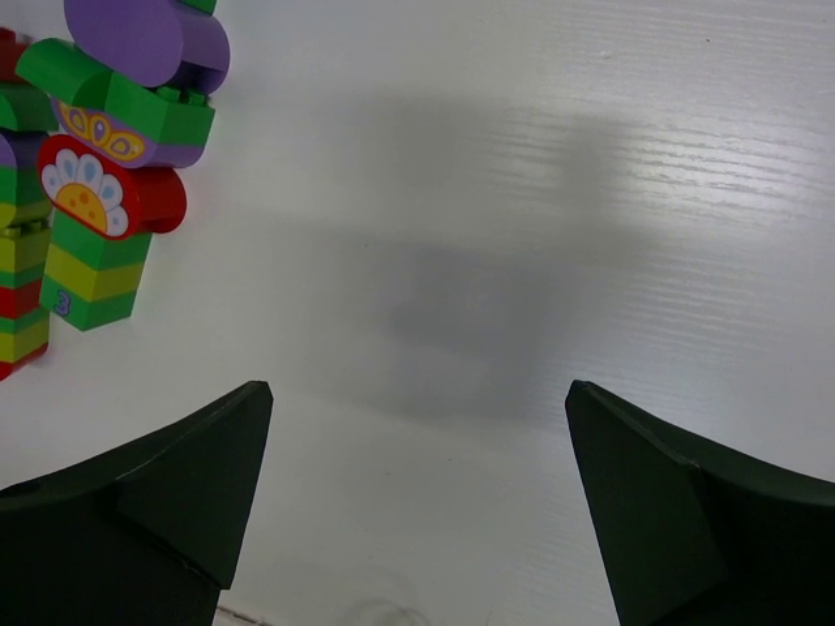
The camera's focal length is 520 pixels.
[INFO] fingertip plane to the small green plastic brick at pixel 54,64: 5.8 in
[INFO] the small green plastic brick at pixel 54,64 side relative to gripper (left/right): left
